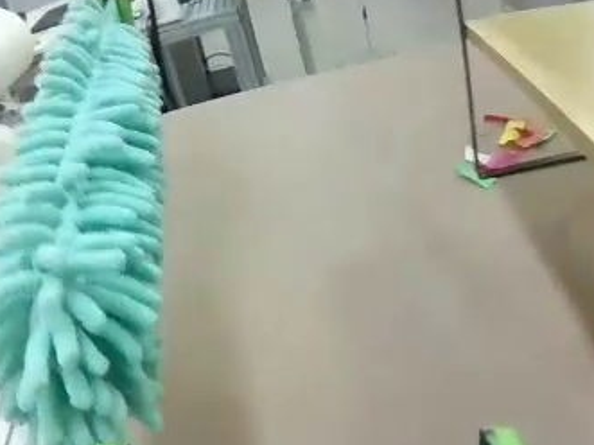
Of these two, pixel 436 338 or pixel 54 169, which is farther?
pixel 436 338

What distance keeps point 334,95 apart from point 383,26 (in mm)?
3334

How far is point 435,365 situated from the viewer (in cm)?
43.9

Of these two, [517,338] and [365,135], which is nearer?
[517,338]

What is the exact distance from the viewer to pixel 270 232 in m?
0.630

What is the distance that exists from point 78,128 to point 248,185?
0.452 meters

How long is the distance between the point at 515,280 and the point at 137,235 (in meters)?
0.356

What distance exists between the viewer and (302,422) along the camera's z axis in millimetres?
424

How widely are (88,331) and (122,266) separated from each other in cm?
2.4

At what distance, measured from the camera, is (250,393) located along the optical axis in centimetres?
45.7

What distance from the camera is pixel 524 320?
1.486ft

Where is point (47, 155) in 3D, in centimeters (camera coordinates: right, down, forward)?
(-10.3, -2.9, 25.3)

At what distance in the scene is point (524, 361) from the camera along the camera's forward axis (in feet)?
1.380

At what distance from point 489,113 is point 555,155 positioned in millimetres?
129

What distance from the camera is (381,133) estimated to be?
0.753m

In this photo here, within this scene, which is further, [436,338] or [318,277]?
[318,277]

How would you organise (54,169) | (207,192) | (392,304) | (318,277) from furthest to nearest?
(207,192) > (318,277) > (392,304) > (54,169)

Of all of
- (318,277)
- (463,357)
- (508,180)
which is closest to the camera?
(463,357)

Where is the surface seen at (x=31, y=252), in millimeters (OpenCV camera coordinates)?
(-90, 9, 205)

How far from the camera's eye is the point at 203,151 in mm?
828

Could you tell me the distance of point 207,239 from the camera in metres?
0.649

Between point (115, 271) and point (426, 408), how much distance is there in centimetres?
27.3

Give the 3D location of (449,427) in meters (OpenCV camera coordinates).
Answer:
(0.098, 0.130, 0.391)
